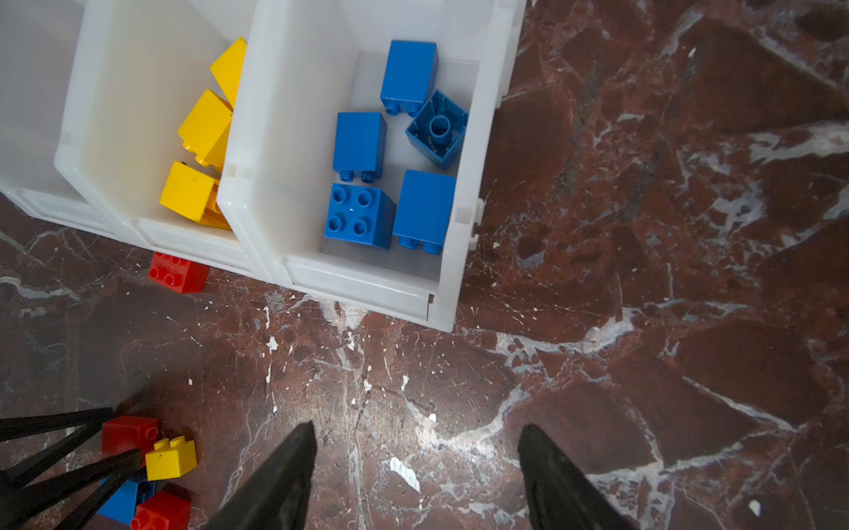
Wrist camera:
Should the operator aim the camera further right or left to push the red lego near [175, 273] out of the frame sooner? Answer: right
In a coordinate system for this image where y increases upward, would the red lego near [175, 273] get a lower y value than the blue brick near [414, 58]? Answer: yes
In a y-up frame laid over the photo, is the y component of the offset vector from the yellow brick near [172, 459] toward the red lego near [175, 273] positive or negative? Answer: positive
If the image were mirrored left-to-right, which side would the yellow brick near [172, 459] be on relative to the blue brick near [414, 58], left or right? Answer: right
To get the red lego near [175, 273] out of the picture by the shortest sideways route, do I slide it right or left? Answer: left
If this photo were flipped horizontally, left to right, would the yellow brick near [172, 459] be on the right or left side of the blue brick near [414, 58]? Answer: right
